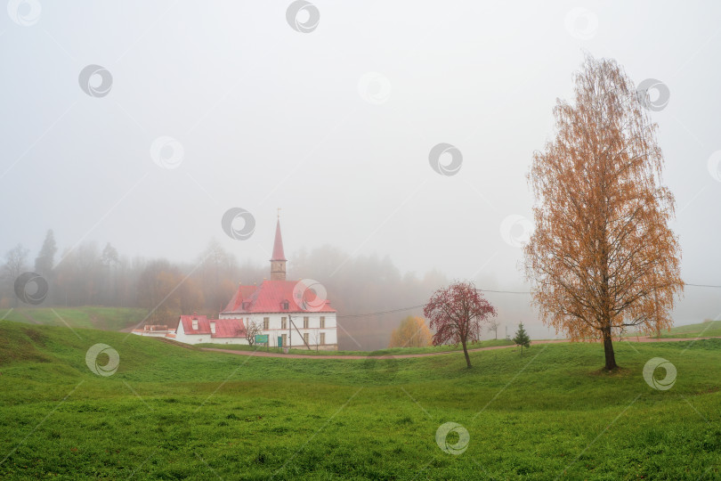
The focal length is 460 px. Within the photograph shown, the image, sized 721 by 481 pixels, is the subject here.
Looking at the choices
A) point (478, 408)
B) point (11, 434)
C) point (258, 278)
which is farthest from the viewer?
point (258, 278)

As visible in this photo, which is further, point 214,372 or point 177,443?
point 214,372

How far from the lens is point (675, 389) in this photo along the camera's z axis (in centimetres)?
1828

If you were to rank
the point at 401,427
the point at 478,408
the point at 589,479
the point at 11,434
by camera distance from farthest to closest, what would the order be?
1. the point at 478,408
2. the point at 401,427
3. the point at 11,434
4. the point at 589,479

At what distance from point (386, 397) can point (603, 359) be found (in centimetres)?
1283

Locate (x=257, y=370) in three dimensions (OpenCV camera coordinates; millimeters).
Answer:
(-6901, 8753, 30609)

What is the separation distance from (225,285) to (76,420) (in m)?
39.4

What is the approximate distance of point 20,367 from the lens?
2130 centimetres

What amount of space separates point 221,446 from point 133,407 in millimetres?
4905

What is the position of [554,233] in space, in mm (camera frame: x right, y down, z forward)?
(9692, -334, 22828)

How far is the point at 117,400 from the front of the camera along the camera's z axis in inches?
656

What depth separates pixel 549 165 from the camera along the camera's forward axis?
24250 millimetres

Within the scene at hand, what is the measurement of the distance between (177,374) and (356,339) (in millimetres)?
15873

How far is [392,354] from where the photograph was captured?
37.0 meters

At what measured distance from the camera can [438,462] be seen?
11.5 metres

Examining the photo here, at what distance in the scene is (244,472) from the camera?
10.8m

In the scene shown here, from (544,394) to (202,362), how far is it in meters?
23.1

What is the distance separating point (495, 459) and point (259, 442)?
6420mm

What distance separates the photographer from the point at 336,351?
40.6m

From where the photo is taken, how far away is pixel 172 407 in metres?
15.9

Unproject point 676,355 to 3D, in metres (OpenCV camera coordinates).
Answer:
(17.43, 6.35, 25.12)

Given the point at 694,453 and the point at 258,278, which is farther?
the point at 258,278

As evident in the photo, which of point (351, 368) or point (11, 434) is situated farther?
point (351, 368)
